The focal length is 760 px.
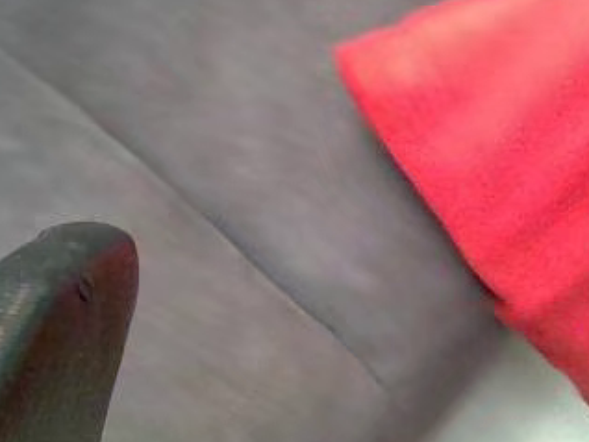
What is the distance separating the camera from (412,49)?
382mm

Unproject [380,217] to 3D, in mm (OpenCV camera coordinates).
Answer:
(50, -2, 436)

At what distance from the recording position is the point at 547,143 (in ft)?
1.12

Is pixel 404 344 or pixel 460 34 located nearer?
pixel 460 34

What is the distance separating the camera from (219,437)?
1.271 feet

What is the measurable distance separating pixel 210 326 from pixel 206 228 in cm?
6.0

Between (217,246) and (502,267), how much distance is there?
159 millimetres

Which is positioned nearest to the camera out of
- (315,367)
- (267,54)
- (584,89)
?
(584,89)

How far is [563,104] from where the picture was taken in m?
0.33

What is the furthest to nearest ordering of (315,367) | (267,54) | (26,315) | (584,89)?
(267,54)
(315,367)
(584,89)
(26,315)

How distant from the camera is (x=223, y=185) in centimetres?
44.7

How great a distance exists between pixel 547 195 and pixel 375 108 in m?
0.10

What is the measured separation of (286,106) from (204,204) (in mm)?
79

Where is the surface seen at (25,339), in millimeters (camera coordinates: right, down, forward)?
(-24, 11, 69)

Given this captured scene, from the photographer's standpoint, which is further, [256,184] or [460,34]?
[256,184]

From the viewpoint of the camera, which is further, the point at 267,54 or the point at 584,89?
the point at 267,54

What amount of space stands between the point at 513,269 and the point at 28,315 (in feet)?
1.09

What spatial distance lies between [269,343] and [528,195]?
0.518 ft

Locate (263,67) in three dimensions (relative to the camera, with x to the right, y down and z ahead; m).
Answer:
(-0.019, -0.098, 0.479)

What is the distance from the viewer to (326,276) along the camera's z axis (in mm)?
427

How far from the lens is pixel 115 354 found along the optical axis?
3.91 inches

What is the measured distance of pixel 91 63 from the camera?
51.4 cm

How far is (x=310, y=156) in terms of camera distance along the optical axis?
44.8 centimetres
